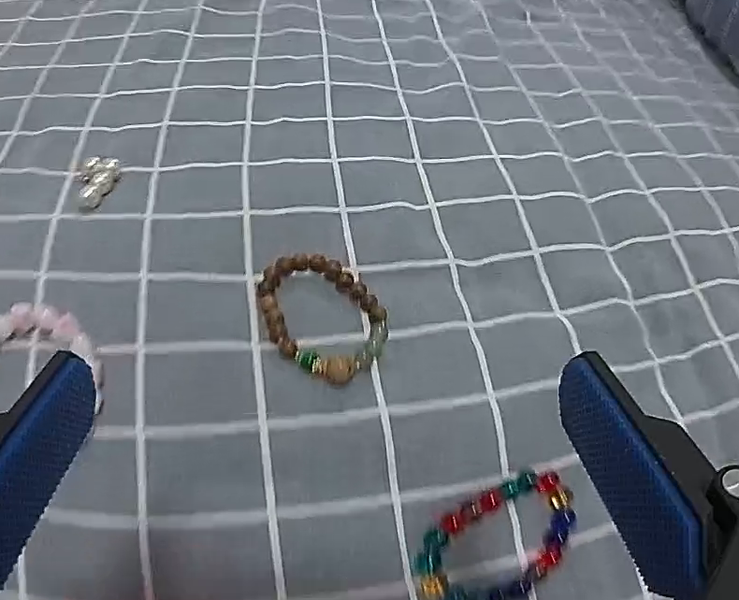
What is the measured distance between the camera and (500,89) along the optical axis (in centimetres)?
38.2

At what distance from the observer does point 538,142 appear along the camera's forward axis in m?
0.350

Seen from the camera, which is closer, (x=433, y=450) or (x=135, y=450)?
(x=135, y=450)

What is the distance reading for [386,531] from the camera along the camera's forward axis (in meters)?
0.213

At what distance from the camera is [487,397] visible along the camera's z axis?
0.247 m

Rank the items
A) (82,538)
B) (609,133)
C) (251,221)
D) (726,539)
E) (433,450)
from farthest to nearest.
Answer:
(609,133)
(251,221)
(433,450)
(82,538)
(726,539)

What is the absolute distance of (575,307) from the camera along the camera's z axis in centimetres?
27.9

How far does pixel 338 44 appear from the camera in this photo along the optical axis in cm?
38.9

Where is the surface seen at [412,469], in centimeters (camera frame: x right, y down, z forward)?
(1.8, 6.9, 22.7)

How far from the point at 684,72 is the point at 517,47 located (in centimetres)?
17.8

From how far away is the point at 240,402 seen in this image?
0.228 meters

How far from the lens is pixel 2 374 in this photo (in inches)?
8.31

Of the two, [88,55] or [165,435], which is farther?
[88,55]

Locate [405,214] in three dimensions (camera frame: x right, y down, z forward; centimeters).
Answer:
(1.9, -4.4, 29.8)

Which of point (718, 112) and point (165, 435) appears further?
point (718, 112)

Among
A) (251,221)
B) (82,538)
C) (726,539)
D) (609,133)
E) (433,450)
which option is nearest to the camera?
(726,539)

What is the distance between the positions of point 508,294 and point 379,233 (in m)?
0.071

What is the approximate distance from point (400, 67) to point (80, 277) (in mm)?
262

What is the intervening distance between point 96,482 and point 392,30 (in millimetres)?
378

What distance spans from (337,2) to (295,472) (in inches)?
14.90

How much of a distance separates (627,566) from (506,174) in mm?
224

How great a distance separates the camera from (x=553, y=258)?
294 mm

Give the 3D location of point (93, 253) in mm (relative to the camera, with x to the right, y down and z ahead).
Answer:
(-131, -19, 251)
